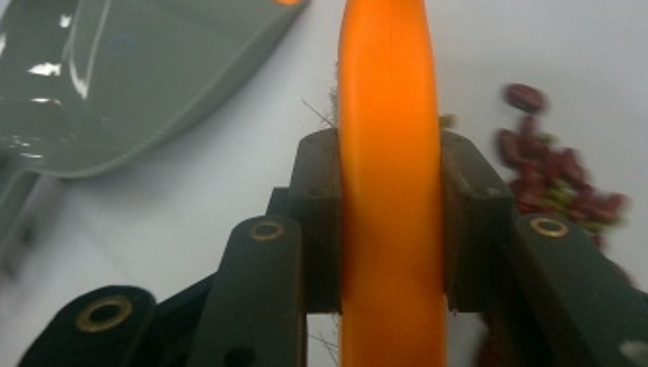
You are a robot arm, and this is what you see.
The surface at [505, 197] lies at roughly 2.9 inches from the camera.
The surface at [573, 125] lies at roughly 6.0 inches from the camera.
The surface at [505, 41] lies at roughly 6.6 inches from the camera.
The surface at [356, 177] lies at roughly 3.1 inches from the camera.
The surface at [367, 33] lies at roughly 3.0 inches from the camera.
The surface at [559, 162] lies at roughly 5.9 inches from the camera.
